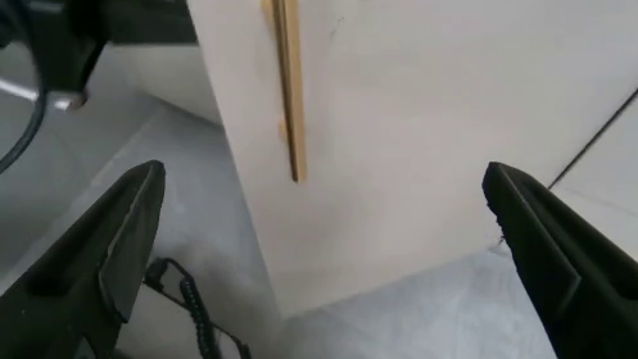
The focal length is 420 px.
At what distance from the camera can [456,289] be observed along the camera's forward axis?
783 mm

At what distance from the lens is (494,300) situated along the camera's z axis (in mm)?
770

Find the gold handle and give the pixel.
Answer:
(288, 75)

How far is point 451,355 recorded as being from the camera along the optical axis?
0.736 meters

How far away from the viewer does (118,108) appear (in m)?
0.947

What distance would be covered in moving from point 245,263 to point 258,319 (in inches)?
4.39

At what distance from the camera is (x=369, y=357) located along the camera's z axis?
0.736 meters

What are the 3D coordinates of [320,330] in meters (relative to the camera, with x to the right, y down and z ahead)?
(0.002, 0.274, 0.761)

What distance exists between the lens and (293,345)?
29.65 inches

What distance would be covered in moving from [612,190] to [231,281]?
0.627 metres

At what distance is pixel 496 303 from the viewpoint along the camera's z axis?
76.8 centimetres

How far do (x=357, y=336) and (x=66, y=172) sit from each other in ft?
2.309

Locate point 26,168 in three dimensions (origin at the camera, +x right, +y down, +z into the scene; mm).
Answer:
(-583, -22, 802)

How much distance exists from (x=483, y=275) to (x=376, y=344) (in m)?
0.236

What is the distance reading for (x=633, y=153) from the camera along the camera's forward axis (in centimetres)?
47.6
